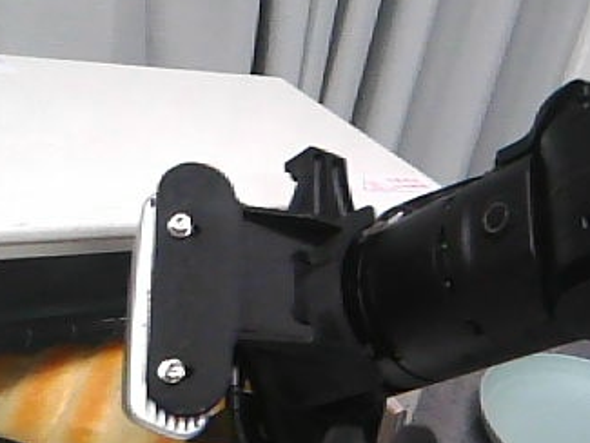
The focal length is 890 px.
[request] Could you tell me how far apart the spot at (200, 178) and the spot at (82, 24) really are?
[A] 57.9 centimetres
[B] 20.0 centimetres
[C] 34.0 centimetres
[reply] C
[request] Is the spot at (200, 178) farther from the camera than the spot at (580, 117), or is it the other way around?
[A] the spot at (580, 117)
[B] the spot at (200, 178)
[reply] B
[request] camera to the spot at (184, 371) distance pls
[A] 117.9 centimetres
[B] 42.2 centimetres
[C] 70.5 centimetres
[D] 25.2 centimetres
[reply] D
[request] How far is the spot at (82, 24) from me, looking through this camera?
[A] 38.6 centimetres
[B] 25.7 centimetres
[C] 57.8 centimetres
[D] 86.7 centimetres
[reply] C
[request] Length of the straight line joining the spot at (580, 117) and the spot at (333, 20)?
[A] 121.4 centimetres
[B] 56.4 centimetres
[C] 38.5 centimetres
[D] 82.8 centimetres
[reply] B
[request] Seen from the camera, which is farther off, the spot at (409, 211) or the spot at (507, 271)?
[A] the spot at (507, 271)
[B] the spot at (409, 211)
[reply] B
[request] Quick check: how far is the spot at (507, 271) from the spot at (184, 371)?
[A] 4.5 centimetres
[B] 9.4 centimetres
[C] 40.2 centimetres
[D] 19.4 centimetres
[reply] B
